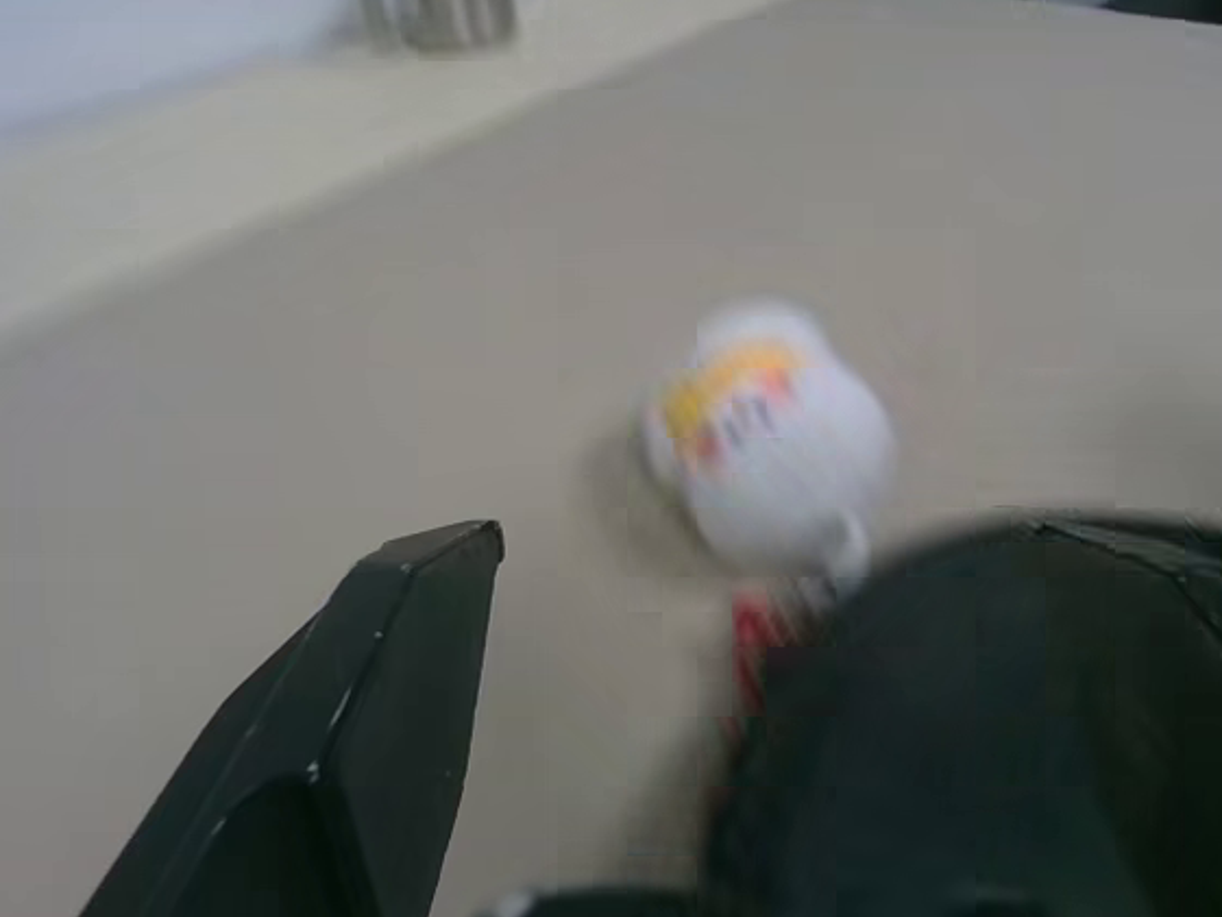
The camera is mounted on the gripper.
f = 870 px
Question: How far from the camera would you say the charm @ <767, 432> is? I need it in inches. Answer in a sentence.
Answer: The range from the camera to the charm @ <767, 432> is 8.3 in.

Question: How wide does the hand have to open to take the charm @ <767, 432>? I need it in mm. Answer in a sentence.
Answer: To grasp the charm @ <767, 432>, the gripper must open about 59 mm.

